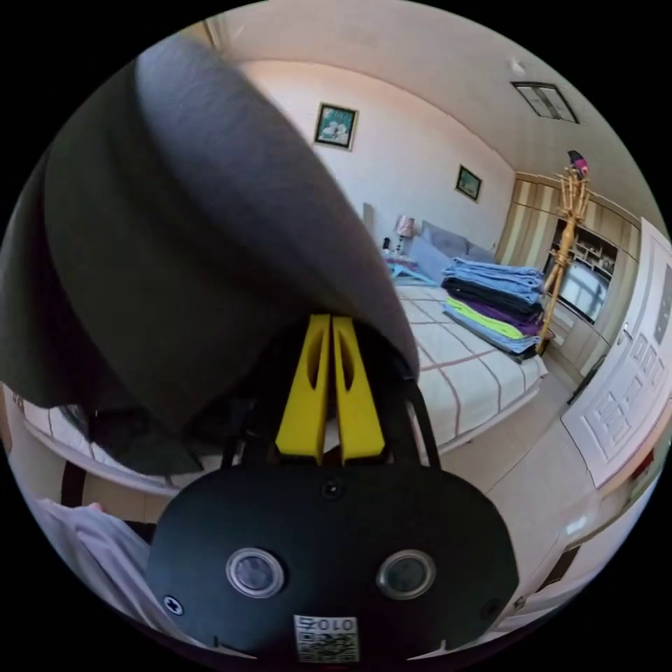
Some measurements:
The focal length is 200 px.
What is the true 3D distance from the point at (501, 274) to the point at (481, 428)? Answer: Roughly 55.0 cm.
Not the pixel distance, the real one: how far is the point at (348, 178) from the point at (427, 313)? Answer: 228.5 cm or so.
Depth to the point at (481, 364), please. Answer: Roughly 50.4 cm from the viewpoint.
